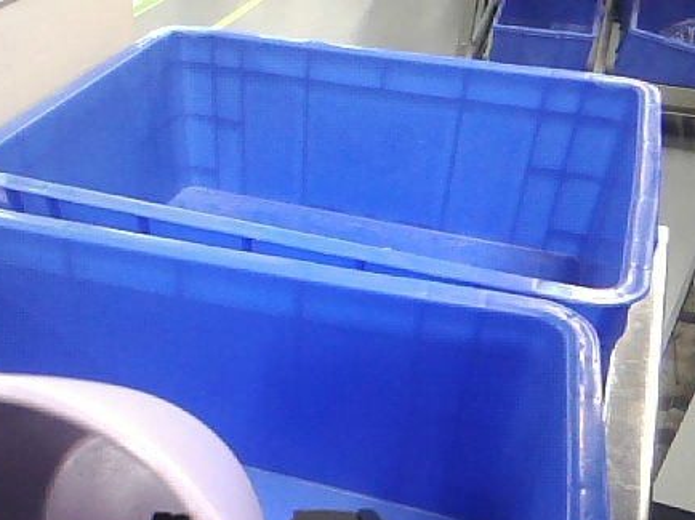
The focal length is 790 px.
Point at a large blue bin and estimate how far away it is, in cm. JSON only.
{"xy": [239, 143], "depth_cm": 74.5}
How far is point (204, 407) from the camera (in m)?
0.478
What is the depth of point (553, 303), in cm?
37.4
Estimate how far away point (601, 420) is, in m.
0.317
